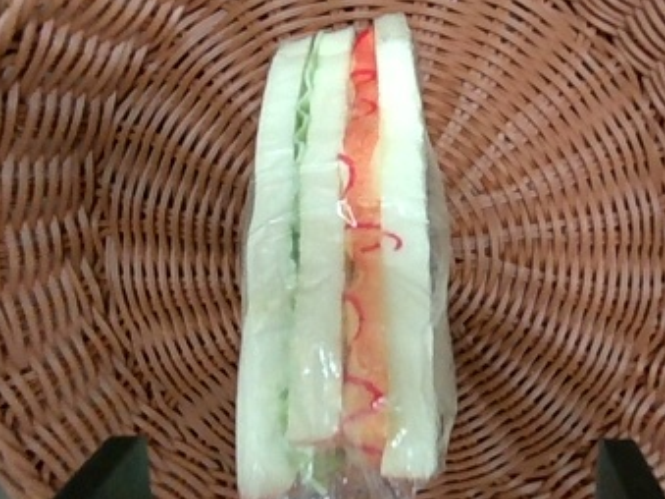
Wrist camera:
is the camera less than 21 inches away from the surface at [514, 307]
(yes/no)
Yes.
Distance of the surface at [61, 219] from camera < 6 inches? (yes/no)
No.
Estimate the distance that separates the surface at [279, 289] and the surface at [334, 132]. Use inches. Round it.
2 inches.
